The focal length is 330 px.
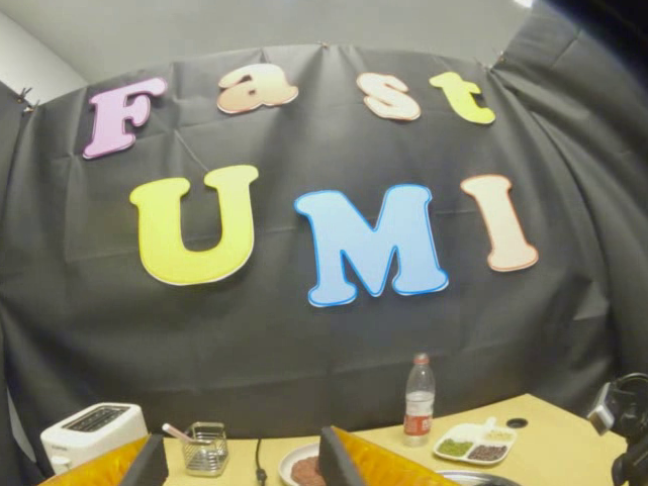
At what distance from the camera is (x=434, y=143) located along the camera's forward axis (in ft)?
2.94

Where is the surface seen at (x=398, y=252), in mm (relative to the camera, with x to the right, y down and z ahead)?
(193, 21, 814)

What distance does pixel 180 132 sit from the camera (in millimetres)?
851

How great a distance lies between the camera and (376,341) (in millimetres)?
751

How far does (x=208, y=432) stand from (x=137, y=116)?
1.06 meters

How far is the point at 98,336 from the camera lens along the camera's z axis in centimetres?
65.7

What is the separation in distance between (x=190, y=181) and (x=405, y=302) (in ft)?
2.19

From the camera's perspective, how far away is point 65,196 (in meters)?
0.75

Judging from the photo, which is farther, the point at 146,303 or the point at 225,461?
the point at 146,303

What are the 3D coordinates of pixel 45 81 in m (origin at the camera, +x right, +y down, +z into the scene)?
(-1.709, -1.442, 1.344)

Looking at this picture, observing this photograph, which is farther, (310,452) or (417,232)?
(417,232)

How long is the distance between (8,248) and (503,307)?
1.50 meters

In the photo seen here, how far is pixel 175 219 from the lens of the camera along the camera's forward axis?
0.78 metres

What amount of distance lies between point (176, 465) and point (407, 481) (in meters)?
0.70

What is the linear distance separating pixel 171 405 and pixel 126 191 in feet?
2.26

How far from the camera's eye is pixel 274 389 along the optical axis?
699 millimetres

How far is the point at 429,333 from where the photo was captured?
761 millimetres

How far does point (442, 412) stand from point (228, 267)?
0.71 meters

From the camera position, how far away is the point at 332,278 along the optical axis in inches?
31.04

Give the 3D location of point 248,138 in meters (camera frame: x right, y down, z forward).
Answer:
(-0.194, -0.341, 0.860)
